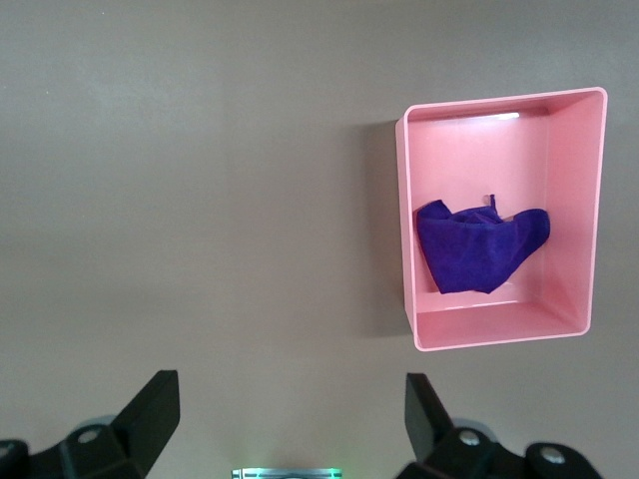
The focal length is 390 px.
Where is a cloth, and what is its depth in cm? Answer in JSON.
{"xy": [479, 246], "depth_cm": 54.8}
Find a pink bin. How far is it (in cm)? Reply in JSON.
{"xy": [499, 334], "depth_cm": 53.3}
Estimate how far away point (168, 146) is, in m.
0.551
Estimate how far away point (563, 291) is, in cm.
56.2
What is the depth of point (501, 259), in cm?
55.8
